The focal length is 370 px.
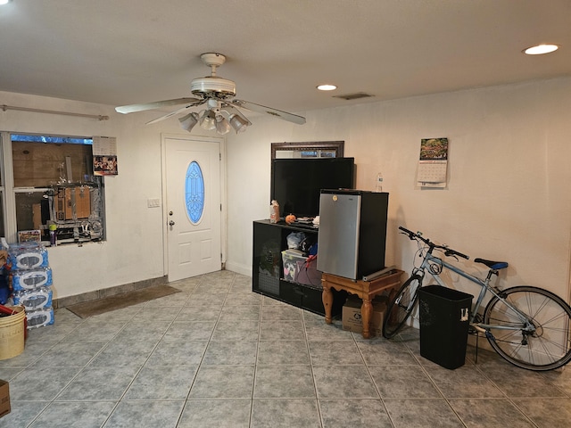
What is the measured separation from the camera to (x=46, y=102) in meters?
3.96

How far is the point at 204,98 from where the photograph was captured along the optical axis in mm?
2465

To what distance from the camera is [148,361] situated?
3033 millimetres

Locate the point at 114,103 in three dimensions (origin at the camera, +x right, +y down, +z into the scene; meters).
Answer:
(-2.01, -1.30, 4.31)

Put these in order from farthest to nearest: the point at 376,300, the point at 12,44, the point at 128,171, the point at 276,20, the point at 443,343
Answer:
the point at 128,171 → the point at 376,300 → the point at 443,343 → the point at 12,44 → the point at 276,20

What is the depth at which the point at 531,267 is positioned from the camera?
3.06 metres

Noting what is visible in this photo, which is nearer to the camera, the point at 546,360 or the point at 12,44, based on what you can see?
the point at 12,44

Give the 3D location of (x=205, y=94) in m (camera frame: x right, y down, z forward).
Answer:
(-0.52, -0.78, 2.41)

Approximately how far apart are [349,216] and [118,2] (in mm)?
2421

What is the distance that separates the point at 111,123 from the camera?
177 inches

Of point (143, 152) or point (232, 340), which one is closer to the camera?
point (232, 340)

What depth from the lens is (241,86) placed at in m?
3.29

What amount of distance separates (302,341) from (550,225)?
232 centimetres

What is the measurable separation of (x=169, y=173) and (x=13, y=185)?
1768 mm

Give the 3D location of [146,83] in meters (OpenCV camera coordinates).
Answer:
(-1.22, -1.15, 3.22)

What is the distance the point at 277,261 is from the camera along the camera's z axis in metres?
4.53

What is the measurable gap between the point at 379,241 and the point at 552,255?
142cm

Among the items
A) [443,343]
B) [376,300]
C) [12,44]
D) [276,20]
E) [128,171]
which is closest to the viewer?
[276,20]

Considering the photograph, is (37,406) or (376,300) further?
(376,300)

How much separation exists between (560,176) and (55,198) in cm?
497

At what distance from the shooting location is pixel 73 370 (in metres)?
2.88

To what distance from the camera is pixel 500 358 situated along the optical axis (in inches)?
125

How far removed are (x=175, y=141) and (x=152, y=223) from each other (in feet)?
3.89
